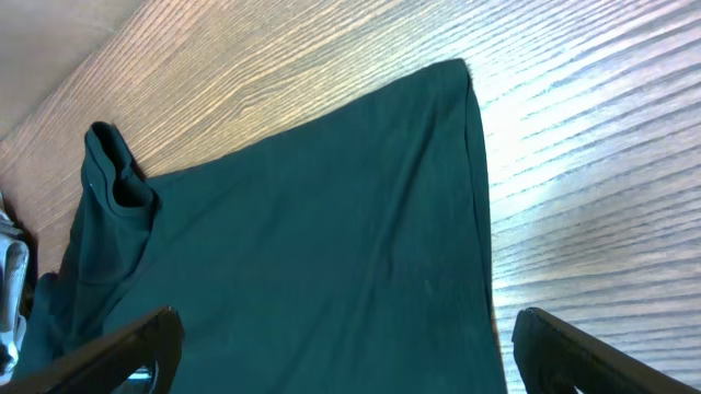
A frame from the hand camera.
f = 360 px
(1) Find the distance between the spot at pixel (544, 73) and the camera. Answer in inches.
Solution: I'd say 8.5 inches.
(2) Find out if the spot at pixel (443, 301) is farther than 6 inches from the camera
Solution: Yes
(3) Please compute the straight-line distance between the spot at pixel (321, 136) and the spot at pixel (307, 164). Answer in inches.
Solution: It comes to 1.1 inches.
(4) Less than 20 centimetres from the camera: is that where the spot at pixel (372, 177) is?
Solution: No
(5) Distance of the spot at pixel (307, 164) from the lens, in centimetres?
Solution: Depth: 29.7 centimetres.
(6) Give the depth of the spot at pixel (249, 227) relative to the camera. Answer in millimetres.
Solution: It's 329 millimetres away.
